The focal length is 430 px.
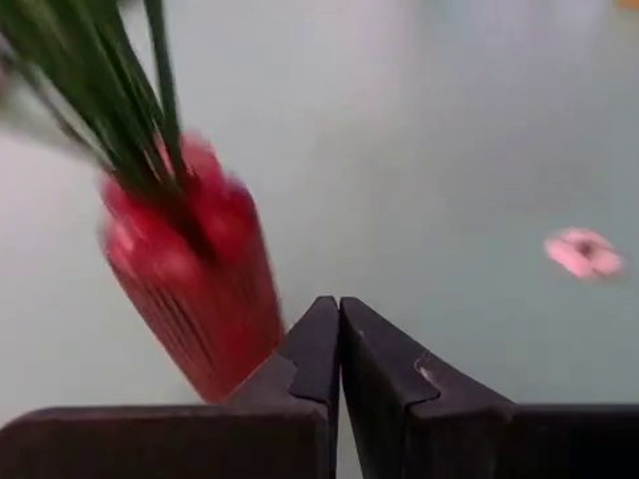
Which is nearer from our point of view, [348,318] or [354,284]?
[348,318]

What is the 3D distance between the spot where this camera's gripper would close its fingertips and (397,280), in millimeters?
161

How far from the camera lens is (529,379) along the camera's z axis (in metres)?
0.222

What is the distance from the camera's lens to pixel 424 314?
249 mm

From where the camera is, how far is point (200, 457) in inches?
1.40

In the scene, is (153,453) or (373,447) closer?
(153,453)

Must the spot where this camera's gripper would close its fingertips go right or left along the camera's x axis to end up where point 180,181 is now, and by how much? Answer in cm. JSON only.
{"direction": "left", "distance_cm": 4.2}

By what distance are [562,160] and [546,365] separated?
175 mm

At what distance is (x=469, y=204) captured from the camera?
305mm

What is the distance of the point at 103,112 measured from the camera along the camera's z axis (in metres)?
0.094

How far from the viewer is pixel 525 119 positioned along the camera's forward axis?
36.7cm

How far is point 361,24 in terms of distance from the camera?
0.495 metres

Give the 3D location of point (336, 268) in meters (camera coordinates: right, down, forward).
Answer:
(0.010, 0.018, 0.272)

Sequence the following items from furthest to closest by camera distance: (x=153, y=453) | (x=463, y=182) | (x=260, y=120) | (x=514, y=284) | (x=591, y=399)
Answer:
(x=260, y=120), (x=463, y=182), (x=514, y=284), (x=591, y=399), (x=153, y=453)

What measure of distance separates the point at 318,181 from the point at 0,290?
0.750ft

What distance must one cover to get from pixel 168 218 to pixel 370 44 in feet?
1.357

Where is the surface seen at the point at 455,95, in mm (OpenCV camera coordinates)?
(122, -130, 394)

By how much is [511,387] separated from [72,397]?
22.8 centimetres

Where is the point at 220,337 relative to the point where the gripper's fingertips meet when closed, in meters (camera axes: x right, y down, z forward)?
(-0.037, 0.012, 0.031)

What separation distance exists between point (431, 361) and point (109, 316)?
235 mm

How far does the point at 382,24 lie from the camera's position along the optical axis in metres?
0.492

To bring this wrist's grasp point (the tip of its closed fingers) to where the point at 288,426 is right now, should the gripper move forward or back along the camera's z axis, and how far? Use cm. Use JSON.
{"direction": "back", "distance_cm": 7.5}

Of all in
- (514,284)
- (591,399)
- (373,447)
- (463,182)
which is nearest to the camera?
(373,447)

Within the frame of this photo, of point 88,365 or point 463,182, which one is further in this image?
point 463,182

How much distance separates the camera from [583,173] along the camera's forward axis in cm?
32.0

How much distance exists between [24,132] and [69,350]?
258 mm

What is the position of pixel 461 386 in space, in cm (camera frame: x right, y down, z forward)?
(2.1, 2.2, 6.4)
